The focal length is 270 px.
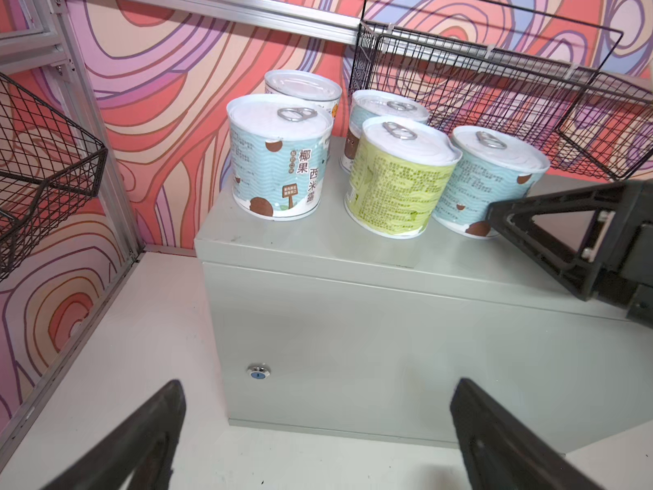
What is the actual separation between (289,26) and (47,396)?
0.625m

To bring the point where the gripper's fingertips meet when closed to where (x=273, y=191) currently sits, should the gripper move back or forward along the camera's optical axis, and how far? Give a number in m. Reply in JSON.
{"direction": "forward", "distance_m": 0.098}

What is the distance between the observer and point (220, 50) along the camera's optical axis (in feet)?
1.397

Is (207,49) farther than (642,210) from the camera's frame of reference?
Yes

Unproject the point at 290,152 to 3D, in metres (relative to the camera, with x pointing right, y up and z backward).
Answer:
(-0.024, 0.056, -0.177)

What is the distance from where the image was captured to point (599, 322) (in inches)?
8.91

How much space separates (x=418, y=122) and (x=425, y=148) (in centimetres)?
4.6

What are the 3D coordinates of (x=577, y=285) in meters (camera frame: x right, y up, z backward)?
(0.150, -0.022, -0.169)

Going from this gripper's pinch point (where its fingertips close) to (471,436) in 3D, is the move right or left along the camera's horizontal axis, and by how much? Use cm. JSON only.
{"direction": "right", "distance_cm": 4.8}

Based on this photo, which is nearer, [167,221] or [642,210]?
[642,210]

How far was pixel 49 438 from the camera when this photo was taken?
365mm

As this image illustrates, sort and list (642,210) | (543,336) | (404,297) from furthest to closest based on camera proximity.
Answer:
(543,336) > (404,297) > (642,210)

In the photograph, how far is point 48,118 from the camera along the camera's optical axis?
0.406 metres

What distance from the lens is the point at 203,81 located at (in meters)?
0.452

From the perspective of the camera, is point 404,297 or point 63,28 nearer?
point 404,297

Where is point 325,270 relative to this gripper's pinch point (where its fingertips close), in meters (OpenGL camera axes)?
(0.003, 0.032, -0.103)

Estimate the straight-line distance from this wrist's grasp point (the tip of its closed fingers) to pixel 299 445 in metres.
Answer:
0.391

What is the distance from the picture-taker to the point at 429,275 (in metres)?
0.200

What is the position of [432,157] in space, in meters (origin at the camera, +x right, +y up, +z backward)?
(0.073, 0.057, -0.191)

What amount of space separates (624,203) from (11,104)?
0.637 m

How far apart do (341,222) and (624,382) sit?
13.24 inches

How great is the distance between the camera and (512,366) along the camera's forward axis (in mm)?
275

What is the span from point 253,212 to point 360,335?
5.43 inches

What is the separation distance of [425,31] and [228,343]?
0.495m

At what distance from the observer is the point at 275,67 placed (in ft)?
1.460

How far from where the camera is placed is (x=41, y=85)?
38.6 cm

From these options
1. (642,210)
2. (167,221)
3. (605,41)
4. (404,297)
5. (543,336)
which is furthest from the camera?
(167,221)
